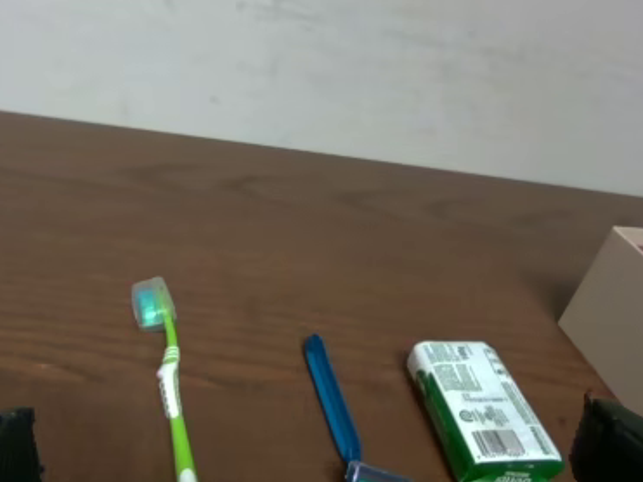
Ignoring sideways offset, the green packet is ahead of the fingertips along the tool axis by 14.1 cm.
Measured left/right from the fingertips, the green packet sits 10.4 cm to the right.
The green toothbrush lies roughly 26.4 cm from the fingertips.
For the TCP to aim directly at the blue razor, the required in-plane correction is 3.7 cm to the right and 15.6 cm down.
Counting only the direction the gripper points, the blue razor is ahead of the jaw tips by 12.2 cm.
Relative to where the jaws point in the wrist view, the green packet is 15.1 cm down.
